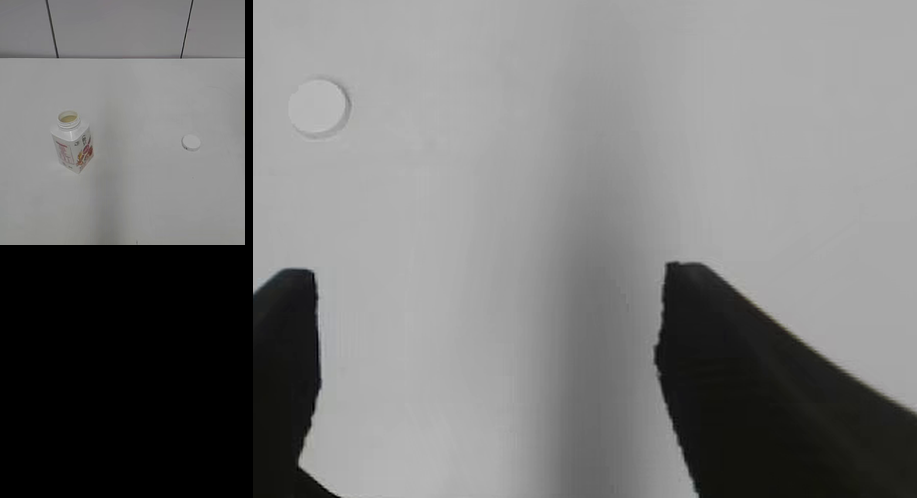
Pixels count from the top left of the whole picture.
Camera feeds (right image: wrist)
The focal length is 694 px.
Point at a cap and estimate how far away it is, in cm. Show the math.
Location: (319, 108)
Opposite edges: (296, 130), (341, 85)
Size in pixels = sqrt((341 - 296)^2 + (130 - 85)^2) = 64 px
True size: about 4.3 cm
Distance from the camera = focal length * true size / size in pixels = 694 * 4.3 / 64 = 46.6 cm
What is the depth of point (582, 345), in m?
0.430
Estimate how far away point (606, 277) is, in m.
0.442
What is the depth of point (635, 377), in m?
0.424
